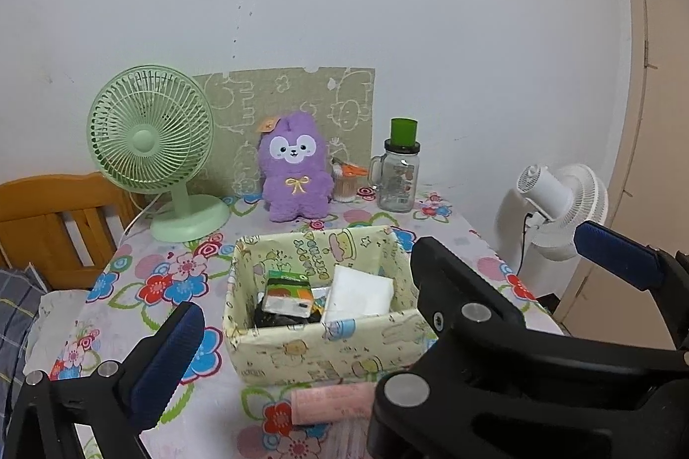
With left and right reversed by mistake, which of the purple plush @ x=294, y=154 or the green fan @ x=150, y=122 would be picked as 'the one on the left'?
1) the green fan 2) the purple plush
2)
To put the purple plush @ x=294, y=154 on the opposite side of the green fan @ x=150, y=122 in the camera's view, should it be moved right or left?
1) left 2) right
1)
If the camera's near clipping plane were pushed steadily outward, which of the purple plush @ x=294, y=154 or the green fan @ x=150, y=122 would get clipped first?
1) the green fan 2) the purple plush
1)
